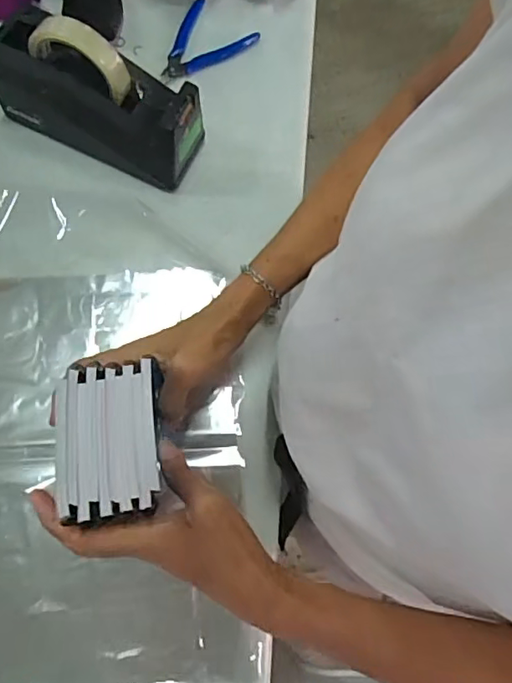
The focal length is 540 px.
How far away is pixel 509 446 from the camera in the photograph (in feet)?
0.73

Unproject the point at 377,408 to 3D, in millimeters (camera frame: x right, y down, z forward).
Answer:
(61, 32, 296)

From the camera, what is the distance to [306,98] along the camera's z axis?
1.881ft

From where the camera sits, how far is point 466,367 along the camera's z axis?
0.23 metres

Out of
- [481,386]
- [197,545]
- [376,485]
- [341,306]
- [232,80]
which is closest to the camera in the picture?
[481,386]

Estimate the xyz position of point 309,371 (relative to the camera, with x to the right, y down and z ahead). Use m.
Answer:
(0.030, 0.015, 0.329)

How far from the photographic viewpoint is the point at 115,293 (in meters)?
0.49

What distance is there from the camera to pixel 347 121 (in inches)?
62.82

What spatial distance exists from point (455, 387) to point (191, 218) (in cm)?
34.6

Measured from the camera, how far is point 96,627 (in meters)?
0.44

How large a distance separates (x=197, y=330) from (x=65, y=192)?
8.77 inches

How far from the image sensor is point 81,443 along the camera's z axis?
13.17 inches

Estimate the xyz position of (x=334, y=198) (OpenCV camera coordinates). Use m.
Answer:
(0.055, -0.107, 0.394)

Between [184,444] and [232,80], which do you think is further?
[232,80]

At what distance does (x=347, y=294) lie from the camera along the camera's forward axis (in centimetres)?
28.3

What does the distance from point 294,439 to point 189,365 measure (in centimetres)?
8.7

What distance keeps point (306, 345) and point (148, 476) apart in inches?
4.91

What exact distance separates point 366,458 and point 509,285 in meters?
0.14

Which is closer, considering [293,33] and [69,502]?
[69,502]

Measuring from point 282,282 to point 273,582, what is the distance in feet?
0.65

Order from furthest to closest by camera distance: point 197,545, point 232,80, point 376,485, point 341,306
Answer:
point 232,80 > point 197,545 > point 376,485 > point 341,306

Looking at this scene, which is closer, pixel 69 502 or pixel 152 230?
pixel 69 502

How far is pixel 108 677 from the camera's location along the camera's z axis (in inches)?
16.99
